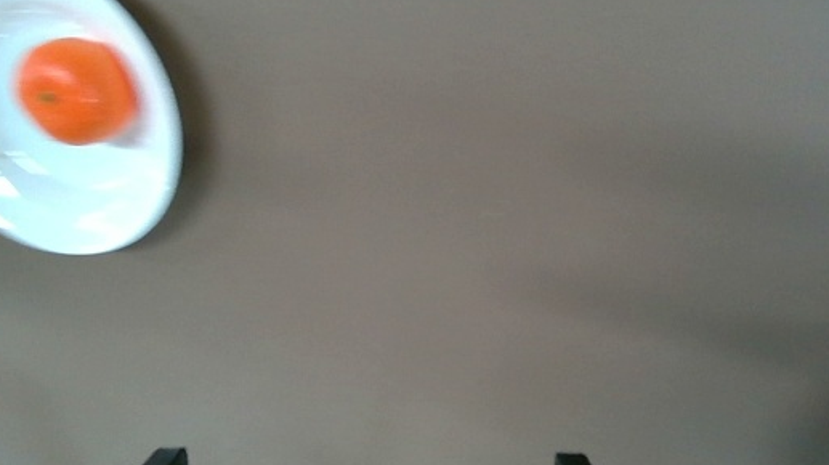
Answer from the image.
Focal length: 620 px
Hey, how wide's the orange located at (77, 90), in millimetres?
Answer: 70 millimetres.
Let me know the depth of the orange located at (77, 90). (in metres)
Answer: 0.412 metres.
